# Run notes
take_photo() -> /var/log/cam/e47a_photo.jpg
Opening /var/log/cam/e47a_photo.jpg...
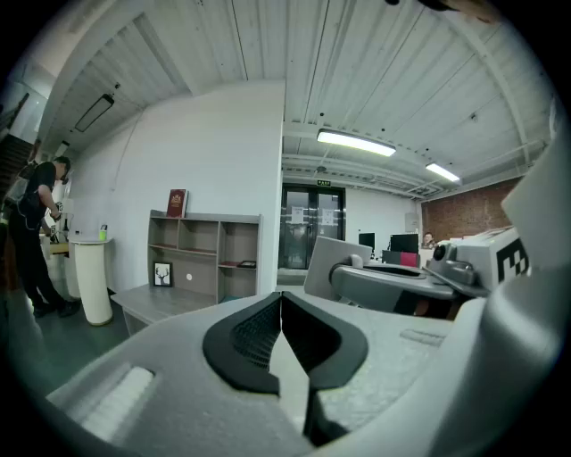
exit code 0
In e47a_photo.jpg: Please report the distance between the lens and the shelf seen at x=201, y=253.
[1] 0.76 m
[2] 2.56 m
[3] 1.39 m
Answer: 1
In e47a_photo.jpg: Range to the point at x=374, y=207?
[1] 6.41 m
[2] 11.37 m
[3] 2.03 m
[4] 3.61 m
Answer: 4
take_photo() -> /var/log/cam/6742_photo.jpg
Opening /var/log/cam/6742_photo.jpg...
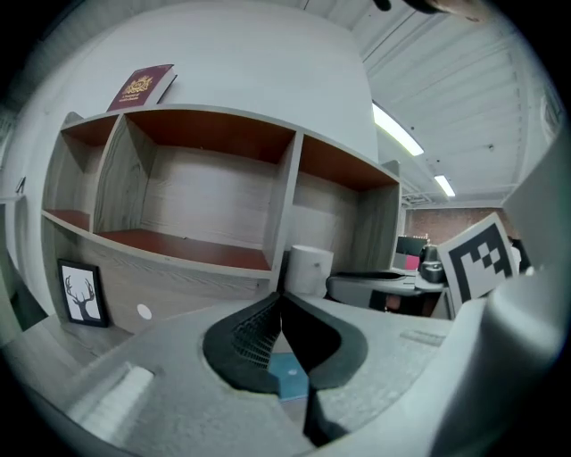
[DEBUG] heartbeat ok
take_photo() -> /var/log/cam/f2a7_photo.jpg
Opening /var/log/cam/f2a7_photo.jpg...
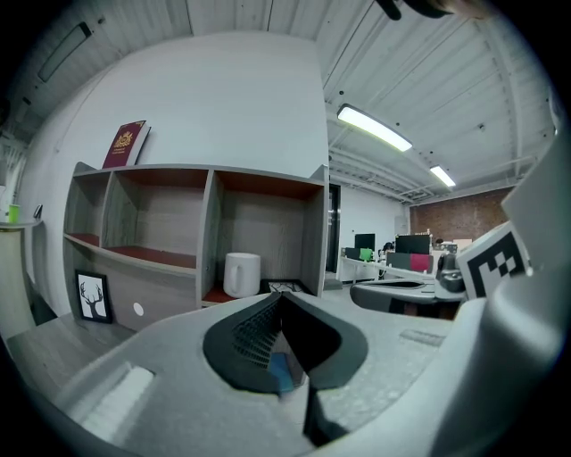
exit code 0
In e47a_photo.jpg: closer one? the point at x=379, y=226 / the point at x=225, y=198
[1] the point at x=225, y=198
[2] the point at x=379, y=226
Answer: 1
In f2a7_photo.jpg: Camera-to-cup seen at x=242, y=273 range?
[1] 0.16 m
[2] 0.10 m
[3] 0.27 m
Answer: 3
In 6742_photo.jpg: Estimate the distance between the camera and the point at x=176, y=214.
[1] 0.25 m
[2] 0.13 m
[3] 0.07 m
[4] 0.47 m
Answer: 1
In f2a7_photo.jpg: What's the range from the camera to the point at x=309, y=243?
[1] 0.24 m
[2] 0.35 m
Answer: 2
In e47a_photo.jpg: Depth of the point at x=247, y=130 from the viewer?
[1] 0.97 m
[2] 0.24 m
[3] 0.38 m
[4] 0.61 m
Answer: 1
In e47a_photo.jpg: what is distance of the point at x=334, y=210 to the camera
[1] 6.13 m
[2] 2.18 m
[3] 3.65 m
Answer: 3
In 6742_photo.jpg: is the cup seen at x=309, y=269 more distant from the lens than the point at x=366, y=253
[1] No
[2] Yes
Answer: 1
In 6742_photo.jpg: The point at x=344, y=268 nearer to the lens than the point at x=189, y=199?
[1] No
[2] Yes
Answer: 1
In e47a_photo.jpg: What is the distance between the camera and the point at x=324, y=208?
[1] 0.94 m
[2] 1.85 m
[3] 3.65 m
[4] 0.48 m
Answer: 3
